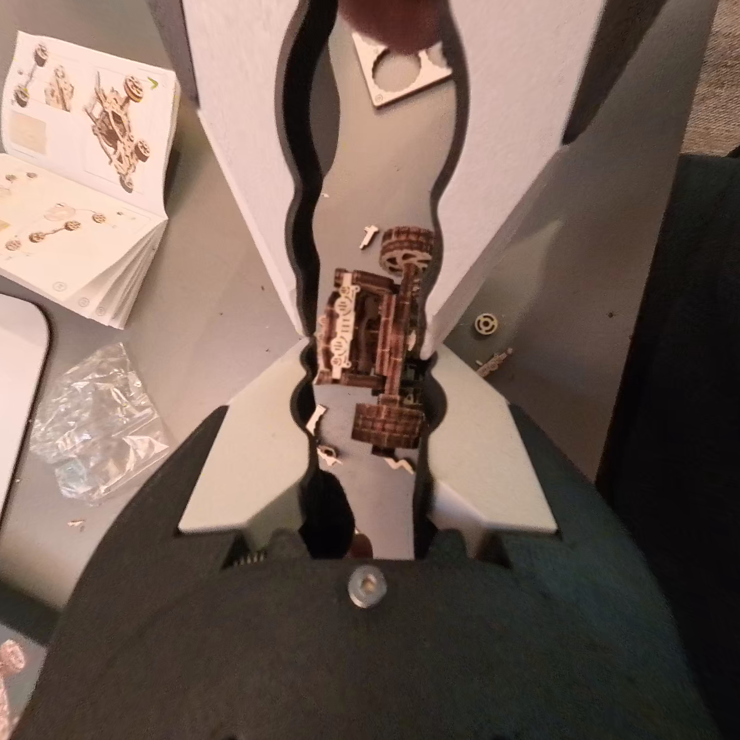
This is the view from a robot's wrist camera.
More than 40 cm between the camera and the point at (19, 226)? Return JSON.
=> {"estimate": false}
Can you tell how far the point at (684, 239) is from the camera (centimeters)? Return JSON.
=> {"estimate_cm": 18.1}
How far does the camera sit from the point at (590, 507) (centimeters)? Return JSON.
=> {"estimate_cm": 6.5}
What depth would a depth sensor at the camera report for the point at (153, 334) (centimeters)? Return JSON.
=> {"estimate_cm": 22.6}
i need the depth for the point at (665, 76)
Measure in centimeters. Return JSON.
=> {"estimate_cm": 18.0}
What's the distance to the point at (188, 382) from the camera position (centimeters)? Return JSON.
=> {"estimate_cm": 22.0}
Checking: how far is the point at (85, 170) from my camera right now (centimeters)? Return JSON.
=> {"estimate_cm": 23.1}
